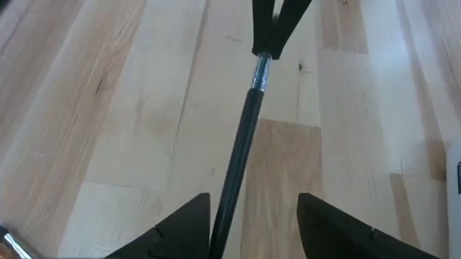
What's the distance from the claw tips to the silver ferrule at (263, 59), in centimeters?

7cm from the fingertips.

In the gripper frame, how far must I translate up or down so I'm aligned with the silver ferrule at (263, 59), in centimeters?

Move the gripper 5cm up.

